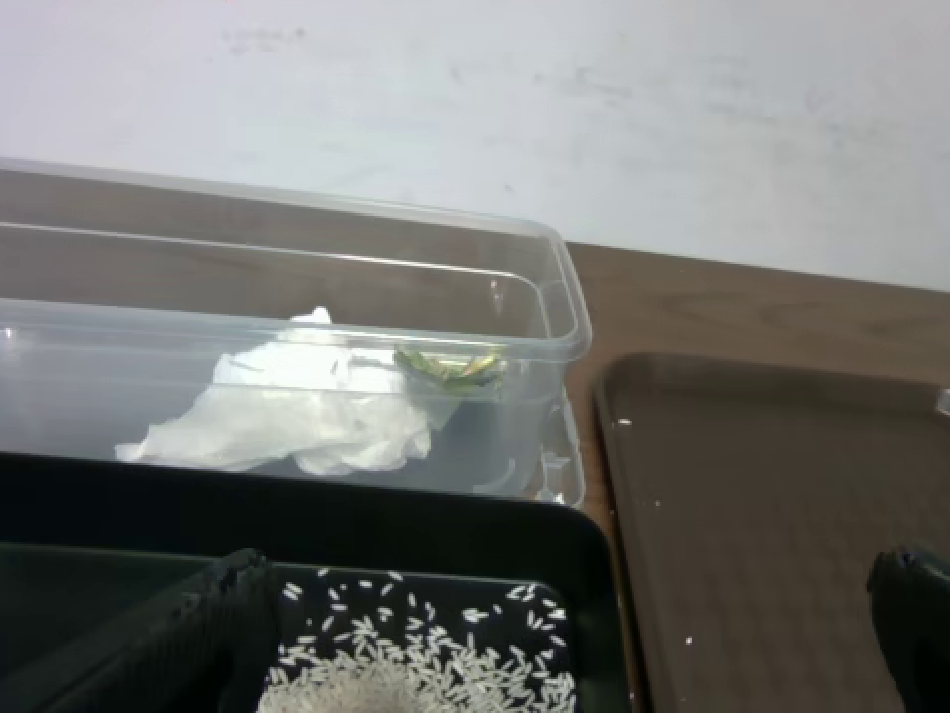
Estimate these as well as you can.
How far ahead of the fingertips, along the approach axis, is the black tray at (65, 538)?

5.0in.

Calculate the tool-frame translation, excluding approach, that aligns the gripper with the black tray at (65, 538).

7.9in to the left / 4.3in down.

